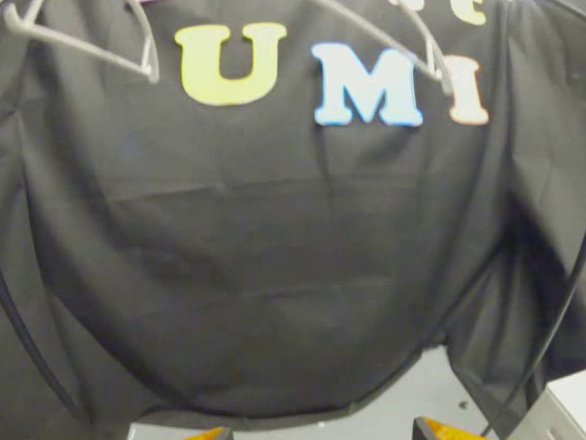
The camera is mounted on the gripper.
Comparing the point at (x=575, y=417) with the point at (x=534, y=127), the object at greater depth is the point at (x=534, y=127).
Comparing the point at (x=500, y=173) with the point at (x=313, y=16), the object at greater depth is the point at (x=500, y=173).
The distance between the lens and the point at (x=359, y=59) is 101.9cm.
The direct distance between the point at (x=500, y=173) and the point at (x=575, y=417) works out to 103.0cm.
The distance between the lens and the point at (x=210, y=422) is 109.3cm.
